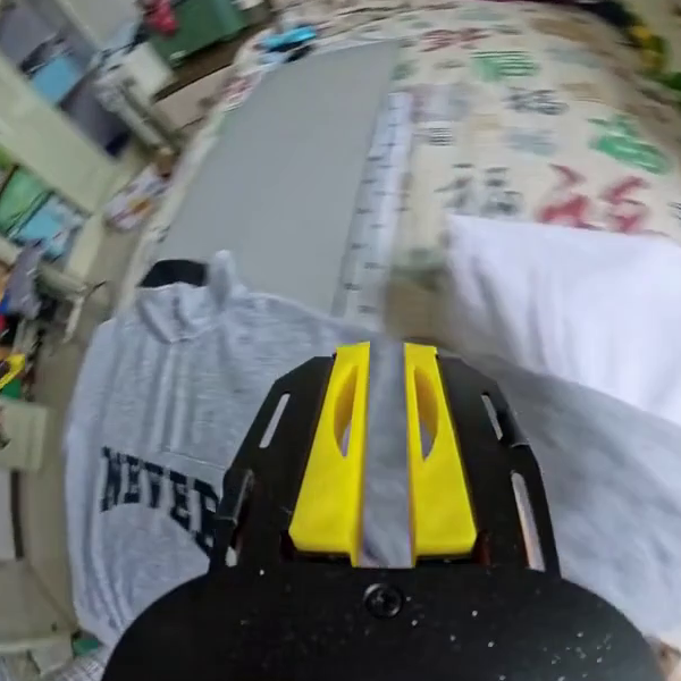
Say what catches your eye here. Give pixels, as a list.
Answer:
- gray mat [297,166]
- folded white cloth [593,313]
- gray long sleeve [173,437]

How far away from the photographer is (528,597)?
0.04m

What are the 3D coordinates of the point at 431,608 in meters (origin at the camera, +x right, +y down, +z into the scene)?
(0.013, 0.044, 0.039)

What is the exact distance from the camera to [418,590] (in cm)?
4.3

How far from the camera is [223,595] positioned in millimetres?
45

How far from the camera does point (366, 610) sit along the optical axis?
0.135ft

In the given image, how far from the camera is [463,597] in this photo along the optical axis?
0.04 metres

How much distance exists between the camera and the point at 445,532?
5.7 centimetres

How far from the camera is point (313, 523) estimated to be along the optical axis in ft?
0.20

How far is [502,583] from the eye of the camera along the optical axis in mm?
40

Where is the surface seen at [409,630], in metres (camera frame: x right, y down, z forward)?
(0.009, 0.046, 0.037)
